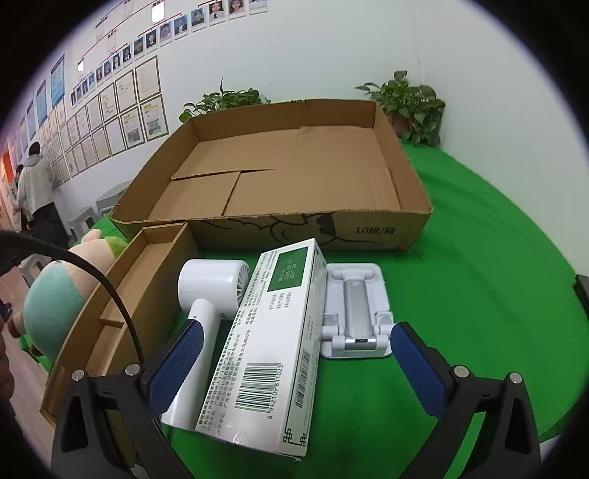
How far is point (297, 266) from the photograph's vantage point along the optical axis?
188 mm

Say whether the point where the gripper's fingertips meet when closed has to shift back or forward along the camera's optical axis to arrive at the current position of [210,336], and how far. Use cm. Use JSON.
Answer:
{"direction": "forward", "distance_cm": 3.4}

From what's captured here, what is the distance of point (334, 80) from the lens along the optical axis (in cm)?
95.9

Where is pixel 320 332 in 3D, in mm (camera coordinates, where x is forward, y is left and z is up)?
(166, -18, -61)

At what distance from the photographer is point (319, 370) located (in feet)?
0.536

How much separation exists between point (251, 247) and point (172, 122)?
150.1 centimetres

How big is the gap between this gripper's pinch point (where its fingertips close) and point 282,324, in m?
0.023

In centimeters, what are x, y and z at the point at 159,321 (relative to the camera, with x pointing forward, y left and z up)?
(17.8, 12.9, -6.4)

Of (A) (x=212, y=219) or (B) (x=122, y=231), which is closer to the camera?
(A) (x=212, y=219)

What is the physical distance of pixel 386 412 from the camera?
12.7 cm

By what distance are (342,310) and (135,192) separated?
0.383 metres

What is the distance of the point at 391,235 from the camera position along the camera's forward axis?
0.773ft

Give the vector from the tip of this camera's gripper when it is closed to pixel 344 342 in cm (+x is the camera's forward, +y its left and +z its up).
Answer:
(3.1, -3.6, -3.1)

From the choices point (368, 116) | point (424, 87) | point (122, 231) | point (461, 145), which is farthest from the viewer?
point (424, 87)

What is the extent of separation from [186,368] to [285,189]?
0.307m

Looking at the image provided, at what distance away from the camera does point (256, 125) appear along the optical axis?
46.7 centimetres

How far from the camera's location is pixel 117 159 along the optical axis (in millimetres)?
1364

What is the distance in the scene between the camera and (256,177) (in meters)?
0.373

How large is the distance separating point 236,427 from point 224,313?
0.102 m

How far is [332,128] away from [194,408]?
53.5cm

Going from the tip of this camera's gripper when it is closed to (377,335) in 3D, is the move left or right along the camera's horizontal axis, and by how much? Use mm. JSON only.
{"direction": "right", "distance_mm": 63}

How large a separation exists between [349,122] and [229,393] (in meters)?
0.525

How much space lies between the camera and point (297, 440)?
94 mm

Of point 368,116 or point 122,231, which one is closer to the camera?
point 122,231

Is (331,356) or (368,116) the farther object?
(368,116)

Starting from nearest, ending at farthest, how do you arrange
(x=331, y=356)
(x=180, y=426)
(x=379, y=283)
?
(x=180, y=426)
(x=331, y=356)
(x=379, y=283)

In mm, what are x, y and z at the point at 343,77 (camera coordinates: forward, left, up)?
(941, -259, 965)
